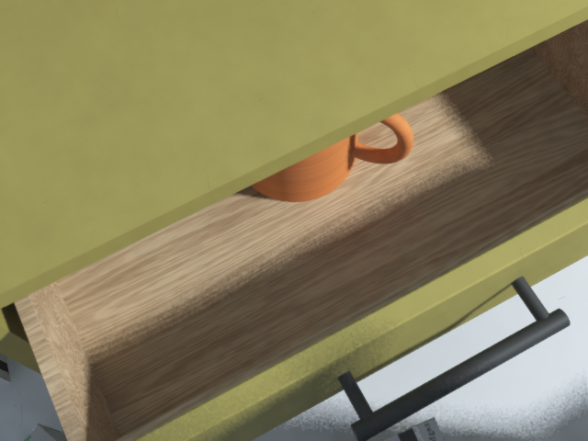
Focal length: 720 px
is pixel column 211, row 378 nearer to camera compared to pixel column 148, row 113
no
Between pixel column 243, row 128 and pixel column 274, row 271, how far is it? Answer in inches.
approx. 4.9 inches
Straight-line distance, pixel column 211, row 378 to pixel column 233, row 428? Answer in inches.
approx. 3.2 inches
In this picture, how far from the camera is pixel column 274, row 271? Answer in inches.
approx. 18.5 inches
